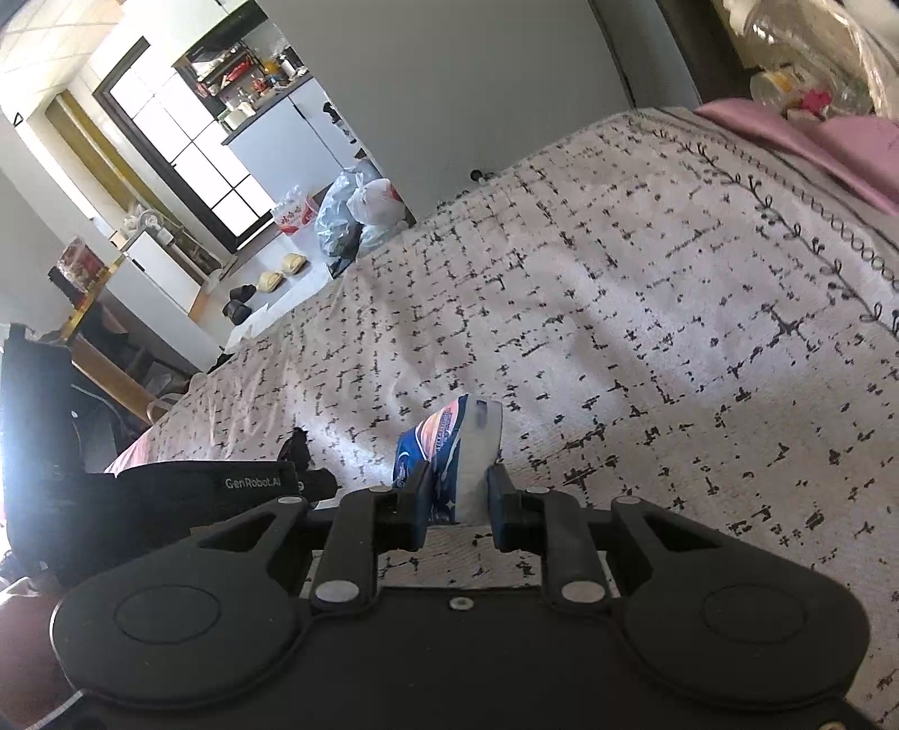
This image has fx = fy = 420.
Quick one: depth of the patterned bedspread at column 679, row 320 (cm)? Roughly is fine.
24 centimeters
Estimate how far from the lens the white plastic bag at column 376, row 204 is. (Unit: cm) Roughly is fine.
138 centimeters
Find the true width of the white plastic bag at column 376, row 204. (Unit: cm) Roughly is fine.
17 centimeters
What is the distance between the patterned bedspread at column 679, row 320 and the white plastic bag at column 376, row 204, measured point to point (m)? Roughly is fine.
1.35 meters
